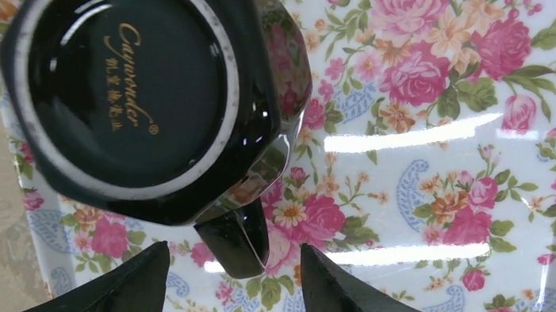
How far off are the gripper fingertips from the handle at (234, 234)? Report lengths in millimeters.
That's about 35 mm.
